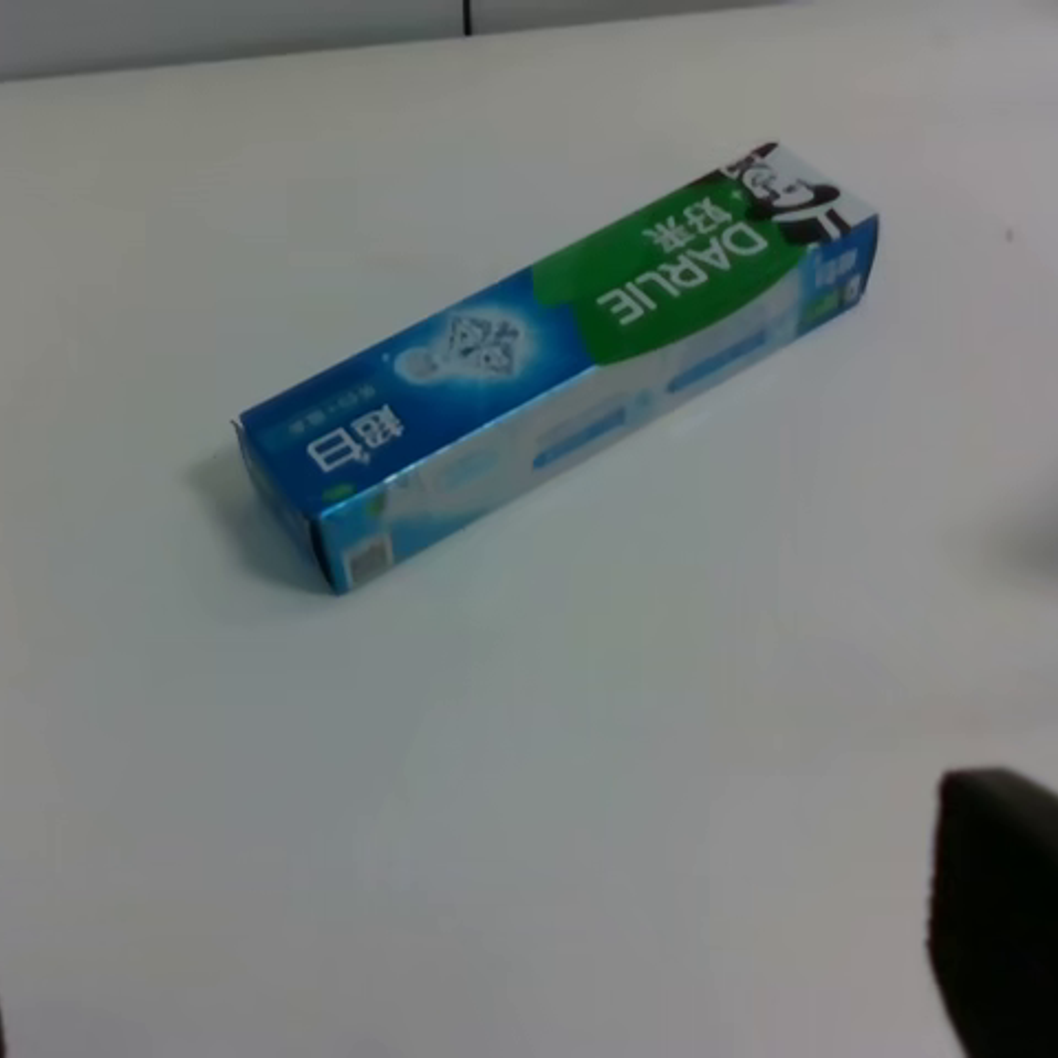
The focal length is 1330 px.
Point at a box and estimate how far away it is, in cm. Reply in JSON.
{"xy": [391, 450], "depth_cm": 42.5}
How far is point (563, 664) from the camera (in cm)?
42.6
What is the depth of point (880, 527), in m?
0.452
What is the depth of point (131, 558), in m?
0.462
